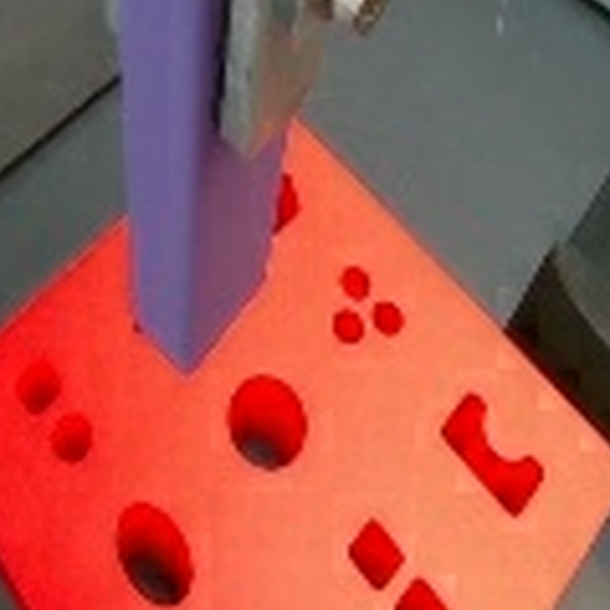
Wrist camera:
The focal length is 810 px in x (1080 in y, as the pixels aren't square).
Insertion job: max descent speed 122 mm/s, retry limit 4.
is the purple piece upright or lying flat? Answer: Upright
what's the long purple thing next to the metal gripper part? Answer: It looks like a long, straight-sided peg or block.
In this image, which is closer: the surface at (x=371, y=156) or the red block located at (x=48, y=397)? Answer: The red block located at (x=48, y=397).
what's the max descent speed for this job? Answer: 122 mm/s
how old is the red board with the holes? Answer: Can't tell from the photo
